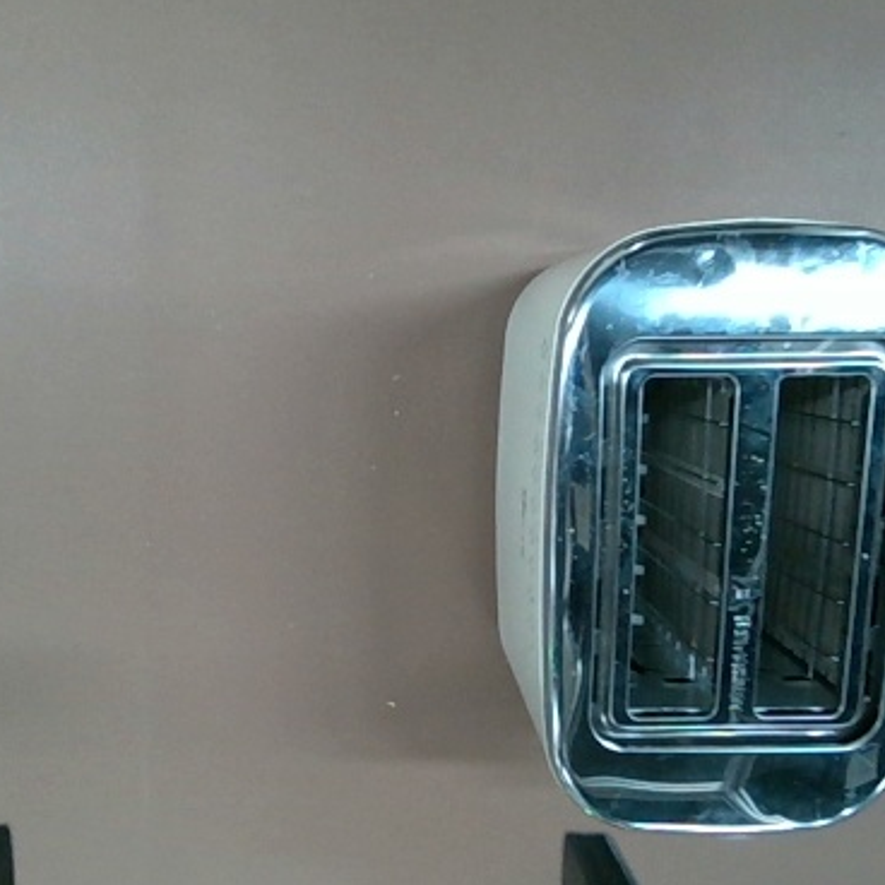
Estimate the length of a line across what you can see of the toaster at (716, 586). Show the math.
Physical size ≈ 24.4 cm
Opposite edges: (707, 830), (730, 222)
Apparent size = √((730 − 707)² + (830 − 222)²) = 608 px
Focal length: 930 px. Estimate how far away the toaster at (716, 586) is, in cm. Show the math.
Depth = focal length × physical size ÷ apparent size = 930 × 24.4 ÷ 608 = 37.3 cm
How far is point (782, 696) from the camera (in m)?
0.39
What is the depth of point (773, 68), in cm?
50.1
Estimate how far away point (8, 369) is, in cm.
53.4
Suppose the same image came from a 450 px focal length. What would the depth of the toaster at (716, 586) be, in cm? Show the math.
Depth = focal length × physical size ÷ apparent size = 450 × 24.4 ÷ 608 = 18.1 cm
